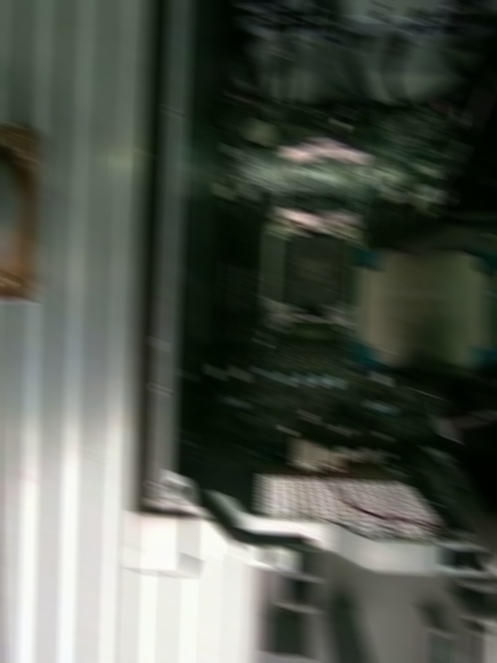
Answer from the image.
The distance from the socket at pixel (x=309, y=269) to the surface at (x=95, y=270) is 195 mm.
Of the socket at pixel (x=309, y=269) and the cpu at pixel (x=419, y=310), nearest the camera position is the cpu.
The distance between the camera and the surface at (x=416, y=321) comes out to 152 mm.
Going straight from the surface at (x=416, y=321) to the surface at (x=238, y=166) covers 251 mm.
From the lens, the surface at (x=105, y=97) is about 372 mm away.
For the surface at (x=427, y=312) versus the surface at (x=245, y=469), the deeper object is the surface at (x=245, y=469).
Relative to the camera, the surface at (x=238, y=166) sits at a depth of 348 mm.
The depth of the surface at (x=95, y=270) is 378 mm.
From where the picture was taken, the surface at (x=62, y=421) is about 383 mm away.
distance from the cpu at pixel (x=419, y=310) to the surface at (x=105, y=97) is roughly 361 mm
